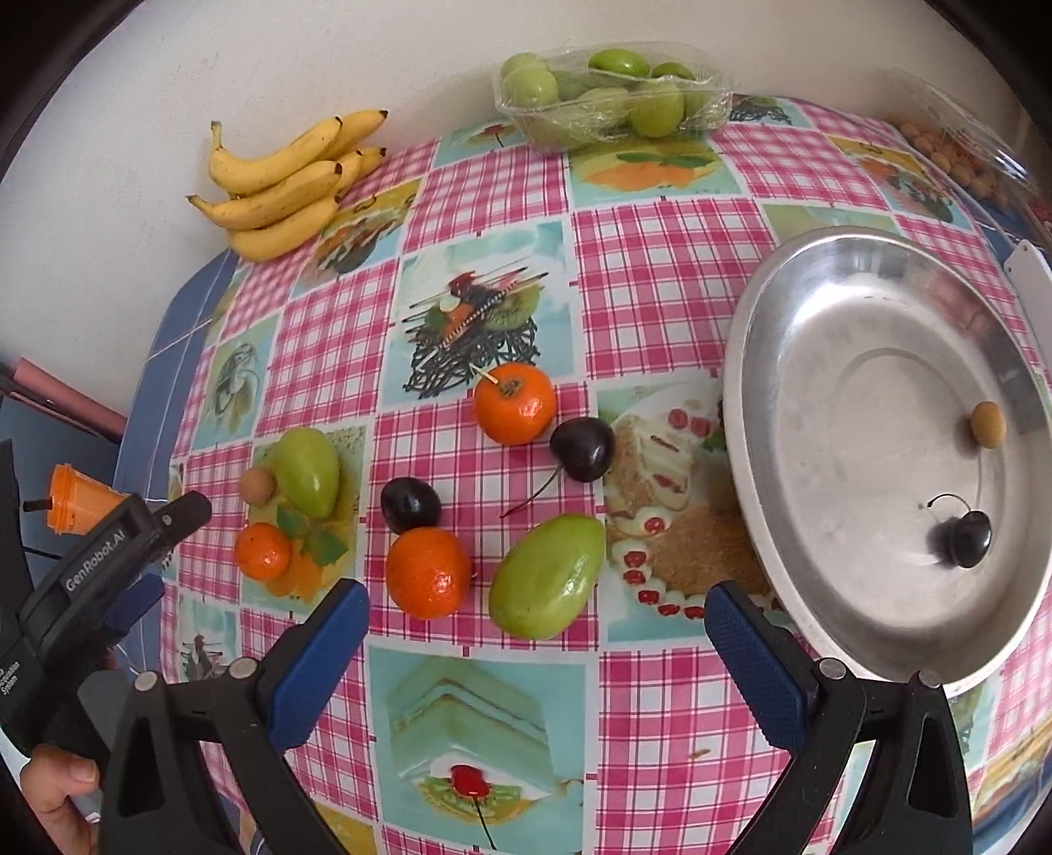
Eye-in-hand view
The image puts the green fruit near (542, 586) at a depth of 14.1cm.
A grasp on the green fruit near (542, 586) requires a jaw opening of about 3.5cm.
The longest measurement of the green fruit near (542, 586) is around 5.0cm.
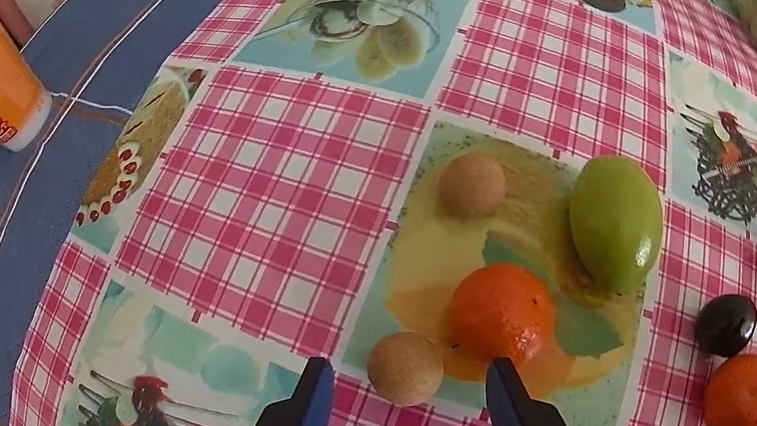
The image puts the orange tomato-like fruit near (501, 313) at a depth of 12.5cm.
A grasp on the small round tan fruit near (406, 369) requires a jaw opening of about 2.5cm.
